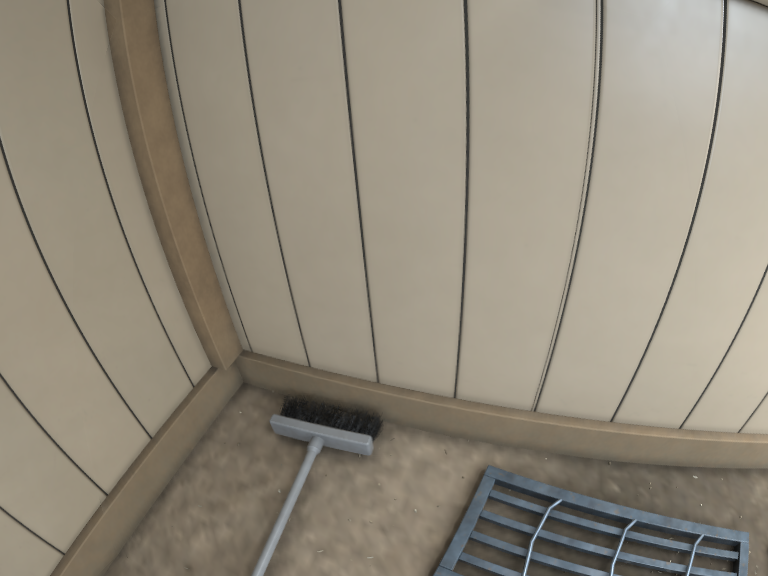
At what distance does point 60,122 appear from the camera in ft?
1.66

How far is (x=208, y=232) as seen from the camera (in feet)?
2.86

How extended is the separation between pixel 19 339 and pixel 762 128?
1.27 m

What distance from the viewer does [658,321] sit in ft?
2.02

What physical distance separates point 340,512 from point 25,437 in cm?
68.6

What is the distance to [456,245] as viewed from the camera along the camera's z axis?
0.68 m

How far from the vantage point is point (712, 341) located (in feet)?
1.92

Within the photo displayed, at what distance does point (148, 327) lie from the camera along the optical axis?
0.80m

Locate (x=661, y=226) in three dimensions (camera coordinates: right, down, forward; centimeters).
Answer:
(44.6, -9.9, 52.4)

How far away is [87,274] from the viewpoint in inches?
24.80

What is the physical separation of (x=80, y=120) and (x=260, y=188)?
401 mm

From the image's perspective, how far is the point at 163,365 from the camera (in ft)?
2.82

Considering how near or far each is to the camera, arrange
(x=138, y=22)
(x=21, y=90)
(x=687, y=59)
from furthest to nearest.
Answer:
(x=138, y=22), (x=21, y=90), (x=687, y=59)

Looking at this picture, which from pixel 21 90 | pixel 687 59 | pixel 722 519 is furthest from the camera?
pixel 722 519

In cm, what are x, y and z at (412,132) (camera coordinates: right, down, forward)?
(4.5, -24.5, 59.1)

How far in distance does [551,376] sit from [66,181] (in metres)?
1.04

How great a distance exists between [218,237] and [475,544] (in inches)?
35.24

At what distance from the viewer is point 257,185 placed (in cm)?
74.8

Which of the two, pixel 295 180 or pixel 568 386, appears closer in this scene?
pixel 295 180

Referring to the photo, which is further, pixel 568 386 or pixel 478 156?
pixel 568 386

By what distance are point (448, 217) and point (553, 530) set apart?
700mm

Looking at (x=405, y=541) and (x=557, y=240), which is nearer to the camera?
(x=557, y=240)

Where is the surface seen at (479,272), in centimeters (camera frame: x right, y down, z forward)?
(17.1, -2.8, 69.4)
